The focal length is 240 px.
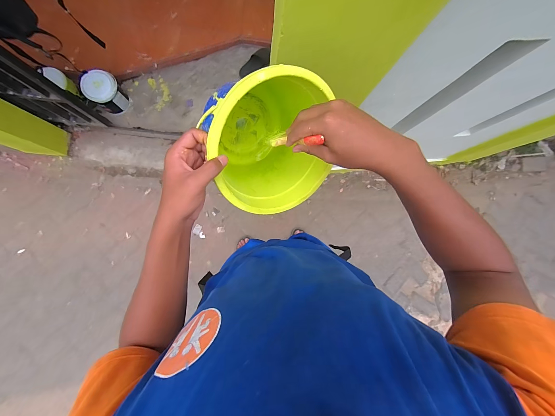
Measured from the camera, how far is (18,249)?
1.392 meters

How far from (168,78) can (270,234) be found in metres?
1.249

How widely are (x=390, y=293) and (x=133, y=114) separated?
202.7 centimetres

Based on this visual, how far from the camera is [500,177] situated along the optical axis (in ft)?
5.293

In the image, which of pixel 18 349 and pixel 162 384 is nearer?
pixel 162 384

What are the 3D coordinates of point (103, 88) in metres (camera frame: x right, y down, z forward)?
(-1.024, -0.703, 1.386)

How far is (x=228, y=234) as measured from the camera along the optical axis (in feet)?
5.068

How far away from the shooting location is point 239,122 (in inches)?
20.01

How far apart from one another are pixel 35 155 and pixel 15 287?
807 mm

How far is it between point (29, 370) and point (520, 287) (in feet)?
6.781

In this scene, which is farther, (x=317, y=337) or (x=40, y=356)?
(x=40, y=356)

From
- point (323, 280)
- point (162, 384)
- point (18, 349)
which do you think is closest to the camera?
point (162, 384)

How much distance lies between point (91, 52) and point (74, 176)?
813 millimetres

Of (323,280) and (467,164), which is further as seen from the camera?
(467,164)

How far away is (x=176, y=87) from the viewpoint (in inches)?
63.40

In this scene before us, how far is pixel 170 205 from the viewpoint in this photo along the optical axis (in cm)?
31.8

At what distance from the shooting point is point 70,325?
137.8 centimetres

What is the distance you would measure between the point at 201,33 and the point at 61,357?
2.216 meters

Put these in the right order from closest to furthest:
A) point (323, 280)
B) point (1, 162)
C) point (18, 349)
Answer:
point (323, 280)
point (18, 349)
point (1, 162)

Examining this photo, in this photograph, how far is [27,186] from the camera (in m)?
1.467

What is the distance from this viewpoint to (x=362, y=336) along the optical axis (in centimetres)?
20.4

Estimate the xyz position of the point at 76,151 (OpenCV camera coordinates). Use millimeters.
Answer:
(-1279, -361, 1498)

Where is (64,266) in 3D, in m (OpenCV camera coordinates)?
(-1.300, 0.357, 1.433)
